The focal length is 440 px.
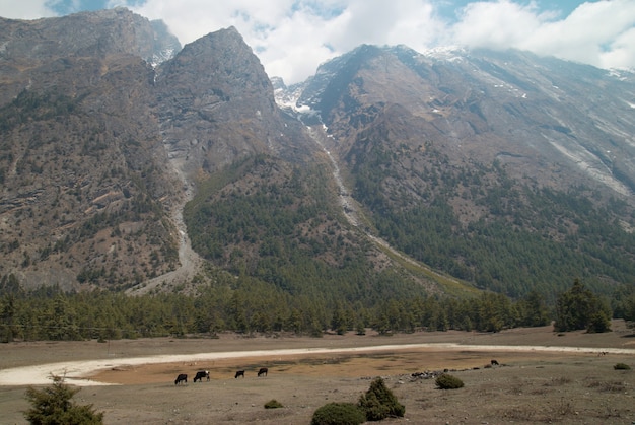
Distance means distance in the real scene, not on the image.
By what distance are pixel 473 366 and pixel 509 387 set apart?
27.8 metres

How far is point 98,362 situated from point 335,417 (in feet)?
215

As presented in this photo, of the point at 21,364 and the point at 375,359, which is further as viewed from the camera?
the point at 375,359

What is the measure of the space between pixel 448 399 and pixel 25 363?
218 ft

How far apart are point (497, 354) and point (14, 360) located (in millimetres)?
80471

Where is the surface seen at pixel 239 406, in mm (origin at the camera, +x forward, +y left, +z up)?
(32688, 5780, -14432)

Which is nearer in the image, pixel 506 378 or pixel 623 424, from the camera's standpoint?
pixel 623 424

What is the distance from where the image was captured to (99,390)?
1732 inches

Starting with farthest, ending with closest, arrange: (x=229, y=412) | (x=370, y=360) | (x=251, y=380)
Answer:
(x=370, y=360) → (x=251, y=380) → (x=229, y=412)

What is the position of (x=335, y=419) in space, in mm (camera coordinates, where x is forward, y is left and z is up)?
(22578, -913, -10647)

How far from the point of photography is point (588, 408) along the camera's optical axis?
22.7 meters

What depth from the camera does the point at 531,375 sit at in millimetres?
37812

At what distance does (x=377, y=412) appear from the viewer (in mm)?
24297

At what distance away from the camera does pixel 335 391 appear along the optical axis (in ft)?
126

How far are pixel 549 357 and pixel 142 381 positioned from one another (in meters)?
54.7

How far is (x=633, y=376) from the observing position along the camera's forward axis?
3123 cm

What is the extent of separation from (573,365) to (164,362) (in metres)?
64.5

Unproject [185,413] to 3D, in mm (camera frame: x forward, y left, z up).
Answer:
(30062, 9069, -13760)

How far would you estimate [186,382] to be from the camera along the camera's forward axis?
48969mm

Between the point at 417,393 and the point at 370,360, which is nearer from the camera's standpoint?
the point at 417,393

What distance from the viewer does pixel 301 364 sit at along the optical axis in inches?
2874

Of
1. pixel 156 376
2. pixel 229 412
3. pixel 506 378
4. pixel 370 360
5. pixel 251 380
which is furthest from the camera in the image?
pixel 370 360

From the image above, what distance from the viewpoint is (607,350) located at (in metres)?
64.4
